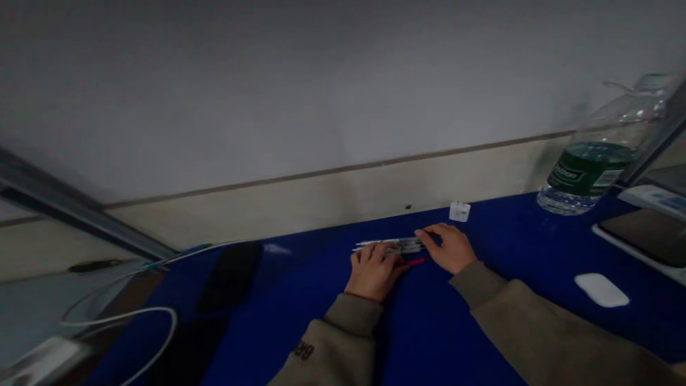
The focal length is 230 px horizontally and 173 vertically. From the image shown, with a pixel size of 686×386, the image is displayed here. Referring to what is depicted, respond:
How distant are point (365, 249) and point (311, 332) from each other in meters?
0.163

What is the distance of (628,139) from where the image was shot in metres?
0.272

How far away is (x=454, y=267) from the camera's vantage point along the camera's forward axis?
0.311 m

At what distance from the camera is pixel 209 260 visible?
585 mm

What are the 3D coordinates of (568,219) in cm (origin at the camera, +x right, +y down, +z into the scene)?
(51.9, 8.0, 42.6)

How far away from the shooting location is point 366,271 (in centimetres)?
35.8

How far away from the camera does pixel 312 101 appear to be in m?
0.402

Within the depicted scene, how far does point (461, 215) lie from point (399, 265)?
0.650 feet

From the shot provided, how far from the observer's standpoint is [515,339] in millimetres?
226

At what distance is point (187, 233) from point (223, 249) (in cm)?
8.8

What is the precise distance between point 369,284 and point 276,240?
1.055 ft

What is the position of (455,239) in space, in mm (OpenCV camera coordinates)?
(182, 100, 336)

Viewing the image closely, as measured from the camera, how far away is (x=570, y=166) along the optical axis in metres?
0.360

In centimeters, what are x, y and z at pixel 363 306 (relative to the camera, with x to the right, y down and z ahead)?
(3.0, 21.4, 31.7)

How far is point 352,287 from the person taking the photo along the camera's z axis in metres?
0.357

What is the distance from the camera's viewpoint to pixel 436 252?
345 millimetres

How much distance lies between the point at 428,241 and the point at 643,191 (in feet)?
1.716

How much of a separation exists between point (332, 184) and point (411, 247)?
0.234 m
